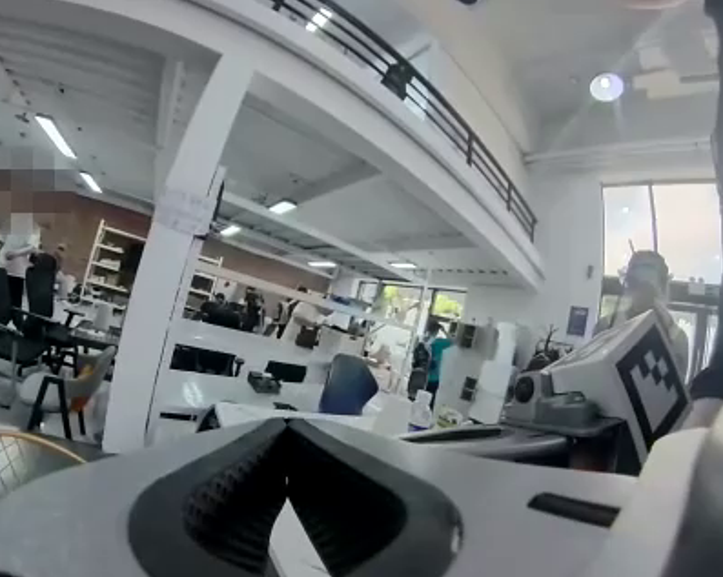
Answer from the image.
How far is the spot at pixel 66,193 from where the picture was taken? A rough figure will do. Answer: 3.3 metres
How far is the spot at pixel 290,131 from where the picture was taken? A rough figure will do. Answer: 2.2 metres
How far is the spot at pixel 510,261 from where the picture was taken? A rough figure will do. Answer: 3.6 metres
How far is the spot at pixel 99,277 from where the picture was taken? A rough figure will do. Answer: 4.0 metres
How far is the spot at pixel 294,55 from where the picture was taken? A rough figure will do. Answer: 1.4 metres
